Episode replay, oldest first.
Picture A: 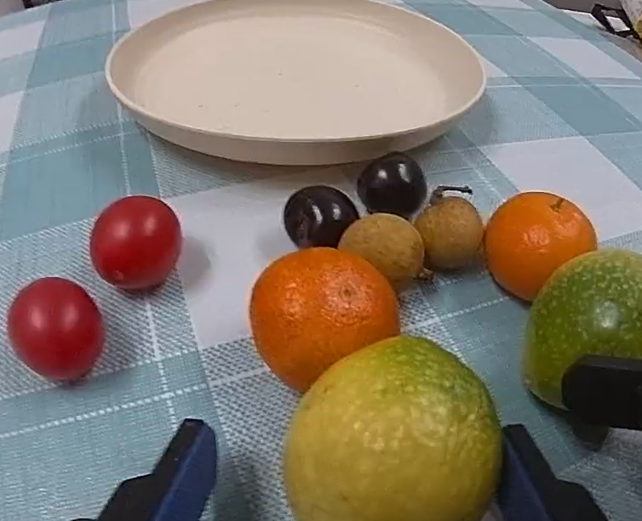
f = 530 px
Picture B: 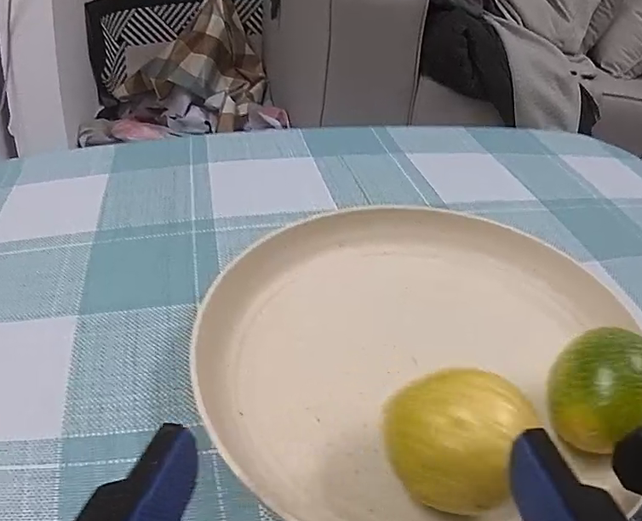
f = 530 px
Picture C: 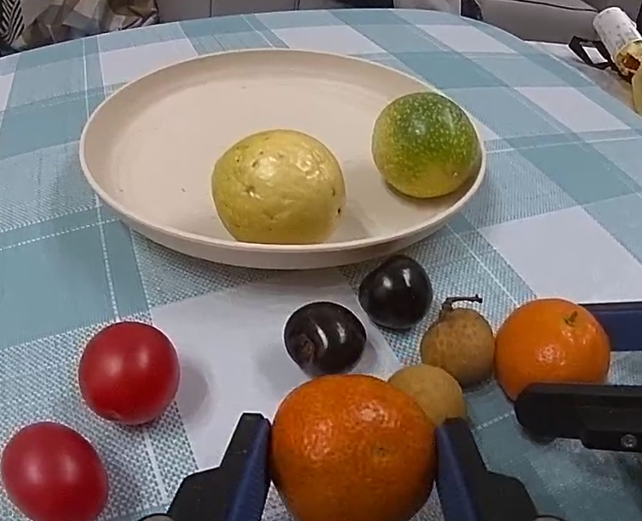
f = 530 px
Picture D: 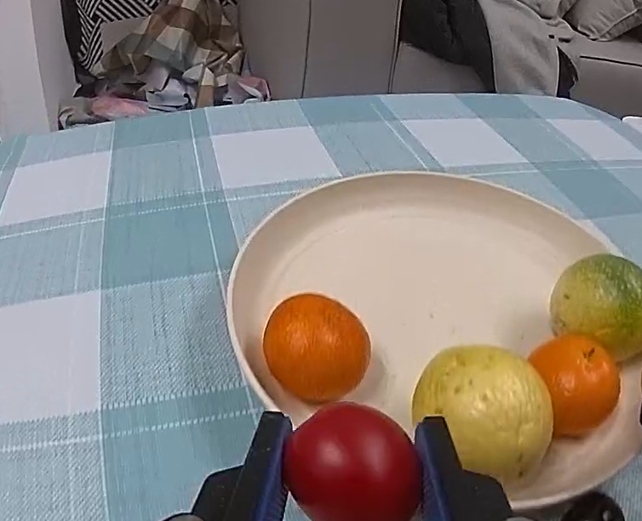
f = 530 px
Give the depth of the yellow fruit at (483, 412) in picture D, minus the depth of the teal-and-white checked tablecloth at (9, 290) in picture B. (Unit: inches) -3.9 in
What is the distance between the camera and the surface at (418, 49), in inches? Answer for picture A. Roughly 11.8 in
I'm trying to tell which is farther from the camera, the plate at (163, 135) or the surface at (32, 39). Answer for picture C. The surface at (32, 39)
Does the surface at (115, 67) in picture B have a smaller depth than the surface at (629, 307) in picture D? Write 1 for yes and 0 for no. 0
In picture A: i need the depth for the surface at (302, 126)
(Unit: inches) Roughly 9.5 in
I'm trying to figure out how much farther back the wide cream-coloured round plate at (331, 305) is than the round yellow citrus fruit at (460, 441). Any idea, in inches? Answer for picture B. Roughly 3.8 in
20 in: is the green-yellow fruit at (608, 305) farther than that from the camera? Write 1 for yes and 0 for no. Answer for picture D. 0
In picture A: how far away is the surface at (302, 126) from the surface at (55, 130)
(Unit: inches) Roughly 5.1 in
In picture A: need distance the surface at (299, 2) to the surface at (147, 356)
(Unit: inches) Roughly 10.6 in
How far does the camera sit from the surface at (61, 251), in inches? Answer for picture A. Roughly 7.2 in
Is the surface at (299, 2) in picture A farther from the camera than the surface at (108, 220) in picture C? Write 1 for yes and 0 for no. 1
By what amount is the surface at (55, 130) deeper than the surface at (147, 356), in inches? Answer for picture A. Roughly 3.5 in
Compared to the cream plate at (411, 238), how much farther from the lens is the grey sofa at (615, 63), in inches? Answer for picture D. Roughly 31.9 in
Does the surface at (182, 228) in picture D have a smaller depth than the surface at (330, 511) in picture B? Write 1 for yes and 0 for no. 0
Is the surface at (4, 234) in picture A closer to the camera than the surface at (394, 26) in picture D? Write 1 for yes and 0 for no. 1
